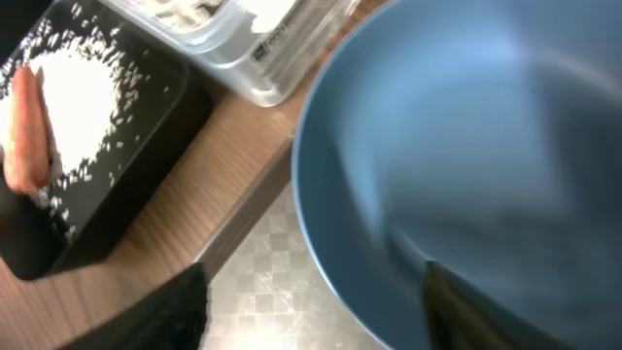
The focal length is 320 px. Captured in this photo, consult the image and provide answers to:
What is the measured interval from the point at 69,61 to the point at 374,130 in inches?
11.92

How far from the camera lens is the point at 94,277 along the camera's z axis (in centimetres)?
24.3

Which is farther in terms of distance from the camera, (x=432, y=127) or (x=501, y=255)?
(x=432, y=127)

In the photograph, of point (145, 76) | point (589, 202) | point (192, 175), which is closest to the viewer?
point (589, 202)

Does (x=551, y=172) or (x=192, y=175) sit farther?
(x=192, y=175)

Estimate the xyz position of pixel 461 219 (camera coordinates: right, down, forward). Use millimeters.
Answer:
(88, 26, 180)

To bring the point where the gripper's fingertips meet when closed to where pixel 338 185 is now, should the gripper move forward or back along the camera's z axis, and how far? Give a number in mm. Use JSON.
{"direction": "forward", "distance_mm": 88}

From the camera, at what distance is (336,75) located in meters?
0.174

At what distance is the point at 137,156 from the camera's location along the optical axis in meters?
0.209

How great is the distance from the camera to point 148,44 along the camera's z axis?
0.278 meters

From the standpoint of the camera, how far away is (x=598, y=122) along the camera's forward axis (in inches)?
6.68

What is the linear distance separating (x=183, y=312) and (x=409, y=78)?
6.90 inches

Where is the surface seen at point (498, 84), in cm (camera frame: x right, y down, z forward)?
(11.3, -5.3, 18.7)

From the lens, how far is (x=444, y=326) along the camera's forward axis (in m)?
0.073

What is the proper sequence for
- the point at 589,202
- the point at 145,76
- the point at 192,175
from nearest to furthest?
the point at 589,202 → the point at 192,175 → the point at 145,76

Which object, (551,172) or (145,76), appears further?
(145,76)

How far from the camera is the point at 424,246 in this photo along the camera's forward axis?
0.182 metres

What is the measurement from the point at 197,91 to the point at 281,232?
11.3 centimetres

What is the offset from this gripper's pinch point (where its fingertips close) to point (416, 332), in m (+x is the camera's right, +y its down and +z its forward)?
(0.051, 0.040, 0.052)

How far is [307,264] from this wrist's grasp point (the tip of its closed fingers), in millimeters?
106

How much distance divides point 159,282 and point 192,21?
0.646 feet

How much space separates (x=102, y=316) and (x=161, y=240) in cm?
7.2

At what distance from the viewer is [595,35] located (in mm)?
163

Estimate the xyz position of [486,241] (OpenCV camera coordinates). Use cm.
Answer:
(9.9, 3.8, 17.4)

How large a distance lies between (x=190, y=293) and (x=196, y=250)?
0.149 meters

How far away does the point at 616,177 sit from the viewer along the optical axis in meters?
0.162

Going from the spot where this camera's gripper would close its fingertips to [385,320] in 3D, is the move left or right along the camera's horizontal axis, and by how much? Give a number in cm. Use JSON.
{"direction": "right", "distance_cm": 3.7}
